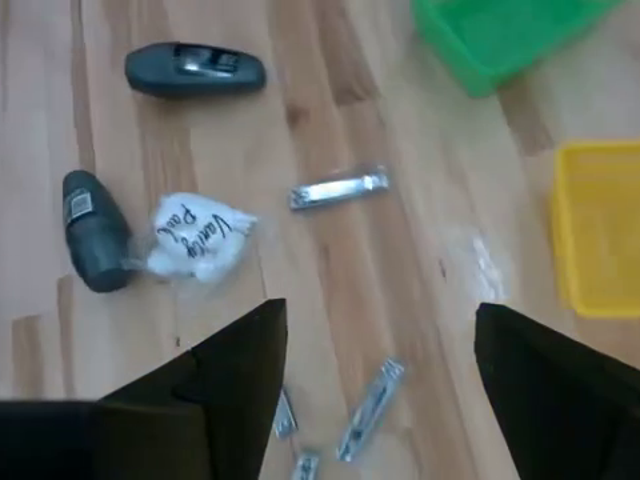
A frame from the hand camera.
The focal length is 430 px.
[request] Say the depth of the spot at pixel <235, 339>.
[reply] approximately 3.1 in
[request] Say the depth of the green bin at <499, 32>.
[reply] approximately 14.2 in
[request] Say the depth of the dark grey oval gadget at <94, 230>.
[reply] approximately 13.3 in
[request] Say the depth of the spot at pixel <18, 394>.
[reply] approximately 13.9 in
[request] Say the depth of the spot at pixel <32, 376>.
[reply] approximately 13.9 in
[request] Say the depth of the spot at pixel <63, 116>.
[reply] approximately 16.2 in
